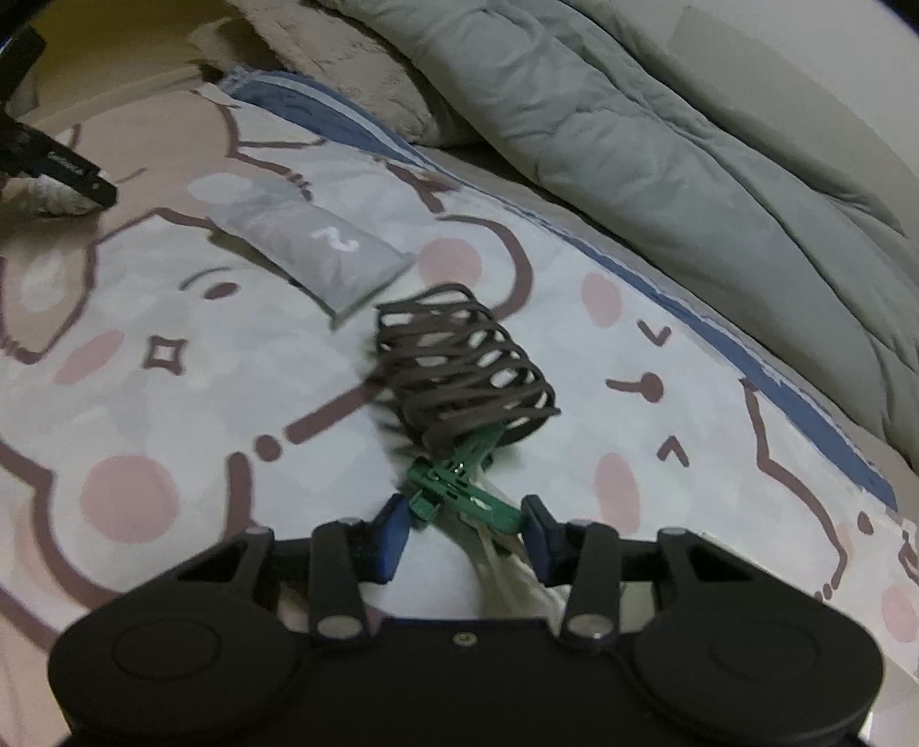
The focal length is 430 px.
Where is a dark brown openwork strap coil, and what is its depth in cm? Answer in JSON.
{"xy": [454, 372], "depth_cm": 16.6}
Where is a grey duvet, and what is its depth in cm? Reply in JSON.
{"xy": [790, 250], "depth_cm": 35.9}
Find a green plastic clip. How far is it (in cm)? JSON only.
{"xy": [445, 481], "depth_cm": 14.1}
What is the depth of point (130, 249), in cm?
21.7
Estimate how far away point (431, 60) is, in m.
0.38
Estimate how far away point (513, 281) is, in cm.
26.2
